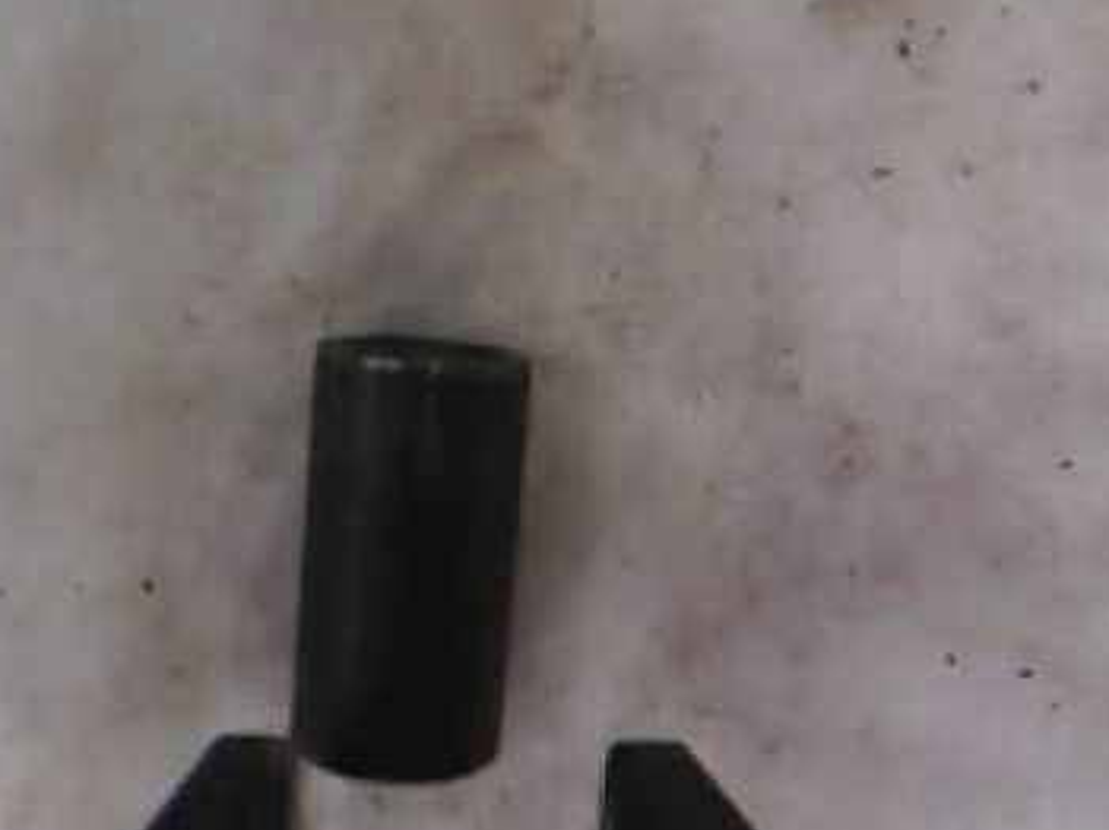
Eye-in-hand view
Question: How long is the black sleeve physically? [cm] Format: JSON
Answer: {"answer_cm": 3.6}

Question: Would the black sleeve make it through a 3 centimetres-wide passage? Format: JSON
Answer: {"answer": true}

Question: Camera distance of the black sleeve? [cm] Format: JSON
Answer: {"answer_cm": 12.2}

